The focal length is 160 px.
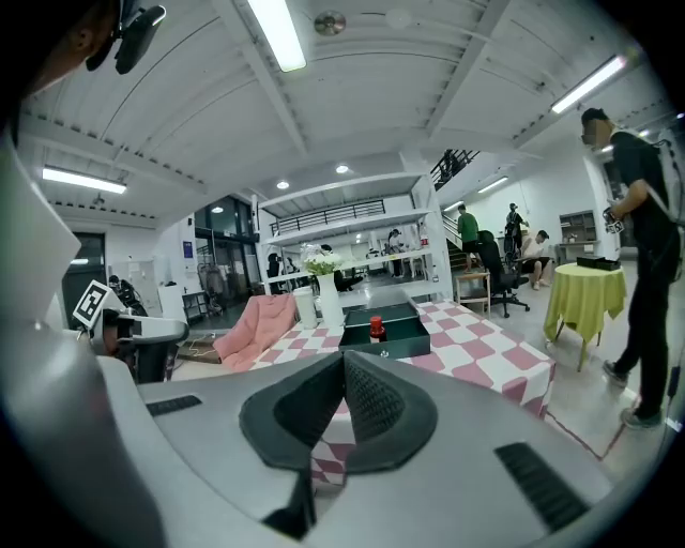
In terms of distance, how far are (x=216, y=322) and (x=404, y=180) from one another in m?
4.590

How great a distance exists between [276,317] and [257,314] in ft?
0.806

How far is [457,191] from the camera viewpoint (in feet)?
13.727

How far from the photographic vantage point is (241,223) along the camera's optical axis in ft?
18.805

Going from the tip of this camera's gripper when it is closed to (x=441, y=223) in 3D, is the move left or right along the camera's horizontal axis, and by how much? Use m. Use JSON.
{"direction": "right", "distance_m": 1.030}

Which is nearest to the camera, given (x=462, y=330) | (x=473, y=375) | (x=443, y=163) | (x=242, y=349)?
(x=473, y=375)

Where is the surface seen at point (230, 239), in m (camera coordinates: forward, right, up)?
(5.151, -4.127, 1.255)

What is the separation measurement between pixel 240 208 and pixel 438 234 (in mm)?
7069

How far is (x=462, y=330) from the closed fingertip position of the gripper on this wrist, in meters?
0.522

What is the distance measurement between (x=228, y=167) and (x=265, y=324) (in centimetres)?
250.9

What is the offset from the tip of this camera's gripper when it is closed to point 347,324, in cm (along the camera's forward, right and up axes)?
(41.9, 2.0, -11.9)

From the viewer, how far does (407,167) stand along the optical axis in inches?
80.17

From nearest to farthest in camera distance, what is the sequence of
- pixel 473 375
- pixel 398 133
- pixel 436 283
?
pixel 473 375 < pixel 436 283 < pixel 398 133

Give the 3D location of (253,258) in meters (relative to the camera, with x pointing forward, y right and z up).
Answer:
(6.205, -3.762, 0.624)

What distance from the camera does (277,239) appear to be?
165.6cm

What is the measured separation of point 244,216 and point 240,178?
14.826ft

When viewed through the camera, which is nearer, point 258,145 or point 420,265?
point 258,145

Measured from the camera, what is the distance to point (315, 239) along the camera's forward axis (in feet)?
7.136

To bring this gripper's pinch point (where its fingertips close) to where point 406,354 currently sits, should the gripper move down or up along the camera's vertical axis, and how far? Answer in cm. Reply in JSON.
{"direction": "down", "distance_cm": 15.9}

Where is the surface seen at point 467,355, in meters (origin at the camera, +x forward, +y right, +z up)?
(0.314, 0.304, -0.203)

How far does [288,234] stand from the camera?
1.650m

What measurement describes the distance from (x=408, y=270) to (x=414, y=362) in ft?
16.609

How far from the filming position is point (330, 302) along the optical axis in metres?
0.703

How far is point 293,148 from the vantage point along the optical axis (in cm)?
204.4

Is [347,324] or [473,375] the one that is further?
[347,324]

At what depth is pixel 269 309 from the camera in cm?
159.8

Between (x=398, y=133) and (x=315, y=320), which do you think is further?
(x=398, y=133)
